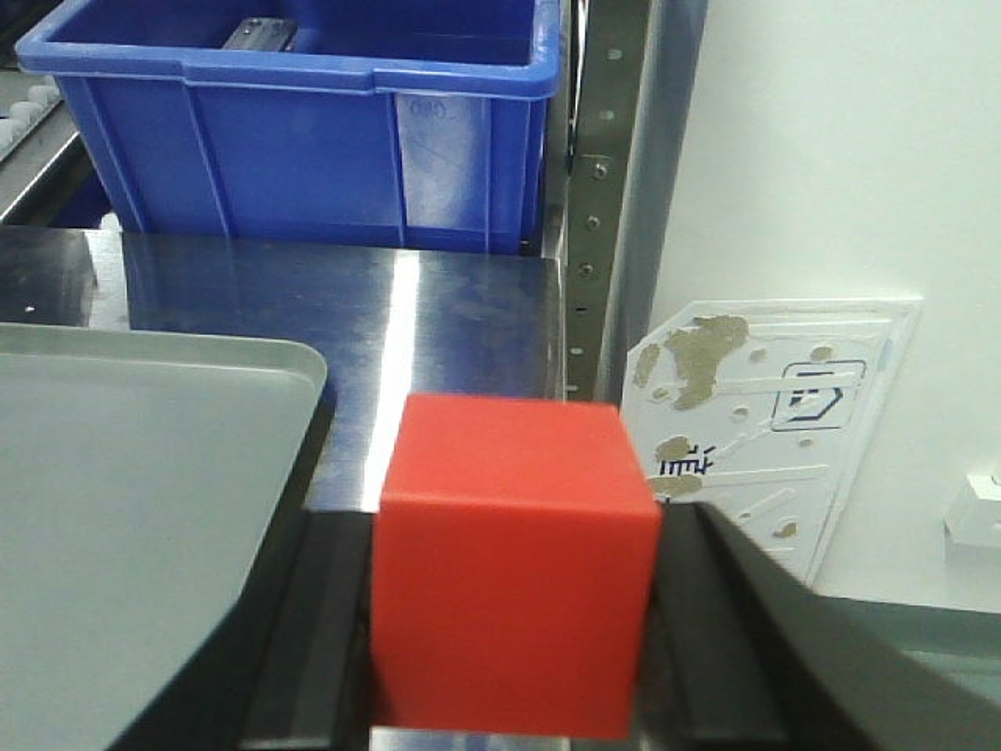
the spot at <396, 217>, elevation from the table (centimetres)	2.1
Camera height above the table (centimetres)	29.4
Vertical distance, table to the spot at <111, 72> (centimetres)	12.3
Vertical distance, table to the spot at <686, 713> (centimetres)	22.1
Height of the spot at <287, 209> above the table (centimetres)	2.1
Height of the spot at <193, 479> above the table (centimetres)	0.0
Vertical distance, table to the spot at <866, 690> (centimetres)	23.1
